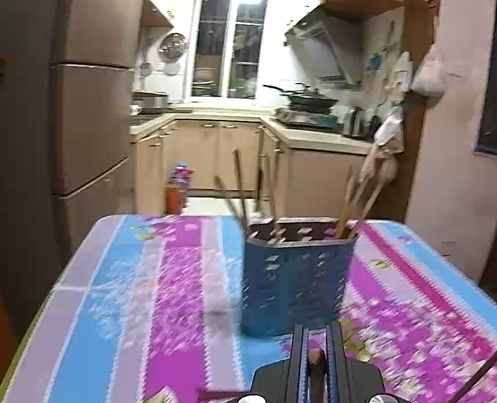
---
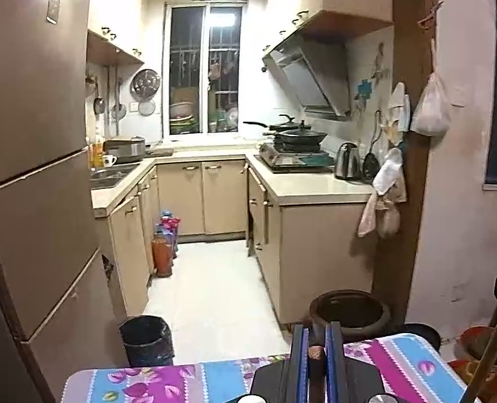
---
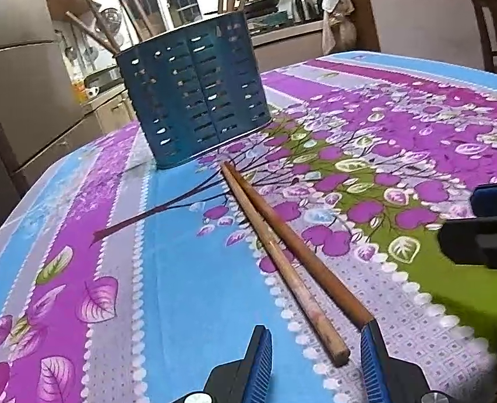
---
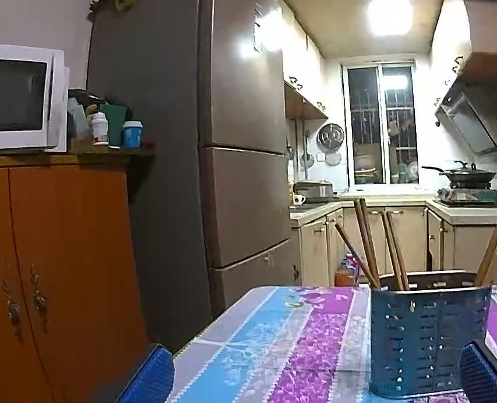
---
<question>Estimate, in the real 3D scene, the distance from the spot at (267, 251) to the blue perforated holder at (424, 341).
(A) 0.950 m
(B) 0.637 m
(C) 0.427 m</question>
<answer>A</answer>
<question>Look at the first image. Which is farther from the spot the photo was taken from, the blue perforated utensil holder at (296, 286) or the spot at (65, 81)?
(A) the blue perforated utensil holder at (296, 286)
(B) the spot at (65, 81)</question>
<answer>B</answer>
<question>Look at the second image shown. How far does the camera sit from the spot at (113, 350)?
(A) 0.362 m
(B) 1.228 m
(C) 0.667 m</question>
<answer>B</answer>
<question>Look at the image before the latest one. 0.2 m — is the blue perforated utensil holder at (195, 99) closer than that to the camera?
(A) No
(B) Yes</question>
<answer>A</answer>
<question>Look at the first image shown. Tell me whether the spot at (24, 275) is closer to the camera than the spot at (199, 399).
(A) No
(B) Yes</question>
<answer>A</answer>
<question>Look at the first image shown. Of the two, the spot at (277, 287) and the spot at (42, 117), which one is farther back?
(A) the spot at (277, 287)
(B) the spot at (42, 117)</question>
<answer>B</answer>
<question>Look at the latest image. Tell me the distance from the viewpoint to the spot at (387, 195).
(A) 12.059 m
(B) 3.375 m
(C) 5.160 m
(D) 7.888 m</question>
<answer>B</answer>
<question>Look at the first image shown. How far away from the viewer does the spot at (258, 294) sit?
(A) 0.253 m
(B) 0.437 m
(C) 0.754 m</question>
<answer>B</answer>
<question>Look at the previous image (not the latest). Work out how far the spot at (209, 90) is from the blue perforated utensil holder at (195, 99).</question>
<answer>0.017 m</answer>
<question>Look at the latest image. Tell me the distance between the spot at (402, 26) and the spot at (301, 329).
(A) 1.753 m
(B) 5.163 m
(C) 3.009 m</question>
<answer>C</answer>
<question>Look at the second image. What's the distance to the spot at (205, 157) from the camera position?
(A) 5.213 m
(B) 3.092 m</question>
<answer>B</answer>
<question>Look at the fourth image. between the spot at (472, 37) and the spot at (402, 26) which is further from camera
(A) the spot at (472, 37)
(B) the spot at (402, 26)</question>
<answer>B</answer>
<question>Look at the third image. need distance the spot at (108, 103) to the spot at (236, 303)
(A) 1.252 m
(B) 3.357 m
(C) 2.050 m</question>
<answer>C</answer>
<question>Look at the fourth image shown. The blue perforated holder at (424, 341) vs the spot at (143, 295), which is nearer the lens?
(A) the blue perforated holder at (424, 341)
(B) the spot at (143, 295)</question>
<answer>A</answer>
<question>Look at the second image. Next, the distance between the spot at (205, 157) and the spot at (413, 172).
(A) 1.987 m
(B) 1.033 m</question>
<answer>A</answer>
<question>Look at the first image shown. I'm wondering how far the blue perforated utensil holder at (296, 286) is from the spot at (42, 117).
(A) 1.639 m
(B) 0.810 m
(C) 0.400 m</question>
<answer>B</answer>
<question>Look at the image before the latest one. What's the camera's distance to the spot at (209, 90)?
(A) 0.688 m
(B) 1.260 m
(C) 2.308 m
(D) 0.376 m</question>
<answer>D</answer>
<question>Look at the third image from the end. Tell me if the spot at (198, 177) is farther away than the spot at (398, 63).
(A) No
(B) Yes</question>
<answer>B</answer>
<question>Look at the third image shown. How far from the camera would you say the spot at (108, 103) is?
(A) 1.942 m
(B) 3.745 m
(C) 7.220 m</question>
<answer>A</answer>
